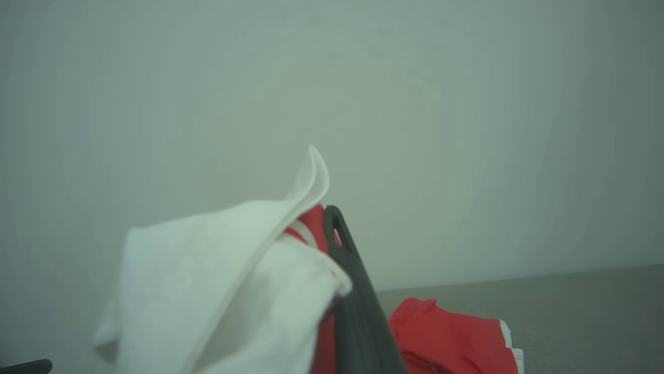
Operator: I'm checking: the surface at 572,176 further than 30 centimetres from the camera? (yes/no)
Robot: Yes
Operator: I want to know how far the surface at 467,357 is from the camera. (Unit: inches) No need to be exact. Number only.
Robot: 11
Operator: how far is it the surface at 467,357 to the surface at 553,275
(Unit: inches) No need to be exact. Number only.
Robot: 20
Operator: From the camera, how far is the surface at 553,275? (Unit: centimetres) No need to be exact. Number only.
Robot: 61
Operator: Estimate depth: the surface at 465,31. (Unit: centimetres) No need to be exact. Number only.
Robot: 54
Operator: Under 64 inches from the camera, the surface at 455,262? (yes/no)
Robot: Yes
